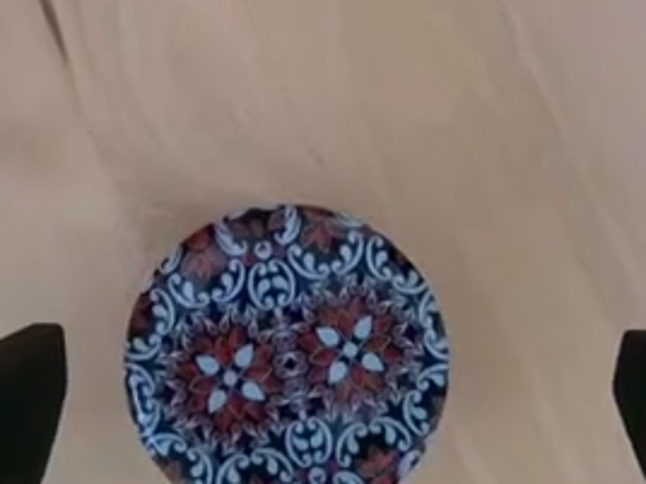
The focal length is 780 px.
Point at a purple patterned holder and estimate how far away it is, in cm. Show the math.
Position in the image: (288, 352)
Edges: (126, 366), (447, 366)
Apparent span = 447 - 126 = 321 px
True span ≈ 6.1 cm
Depth = focal length · true span / apparent span = 780 · 6.1 / 321 = 14.8 cm
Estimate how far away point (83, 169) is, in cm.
18.6
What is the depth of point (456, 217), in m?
0.19
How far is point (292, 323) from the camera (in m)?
0.15
